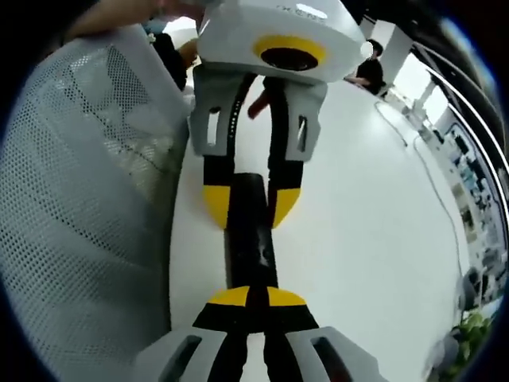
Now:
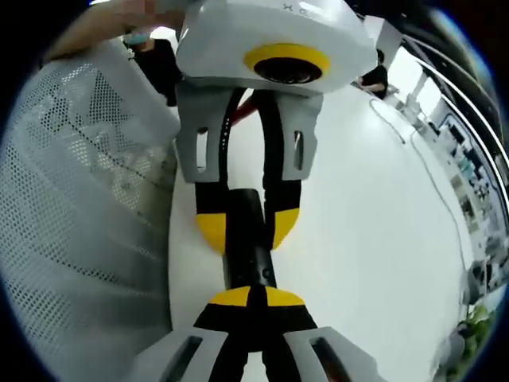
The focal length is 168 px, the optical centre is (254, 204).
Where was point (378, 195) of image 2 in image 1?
[378, 192]
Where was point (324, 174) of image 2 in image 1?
[327, 167]
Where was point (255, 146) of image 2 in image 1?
[262, 135]
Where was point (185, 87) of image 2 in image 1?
[202, 71]
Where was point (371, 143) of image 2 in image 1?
[374, 143]
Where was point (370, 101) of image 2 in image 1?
[375, 103]
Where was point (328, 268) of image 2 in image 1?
[327, 256]
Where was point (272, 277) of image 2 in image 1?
[272, 258]
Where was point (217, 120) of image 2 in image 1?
[228, 101]
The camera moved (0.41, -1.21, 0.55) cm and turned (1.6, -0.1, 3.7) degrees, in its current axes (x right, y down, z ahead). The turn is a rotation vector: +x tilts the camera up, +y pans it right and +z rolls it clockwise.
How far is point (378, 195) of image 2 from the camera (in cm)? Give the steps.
Match in image 1: (378, 192)
Lens distortion: too large to triangulate
Depth by eye ≈ 21.8 cm
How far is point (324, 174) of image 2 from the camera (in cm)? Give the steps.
Match in image 1: (327, 167)
Lens distortion: too large to triangulate
Depth by eye ≈ 21.7 cm
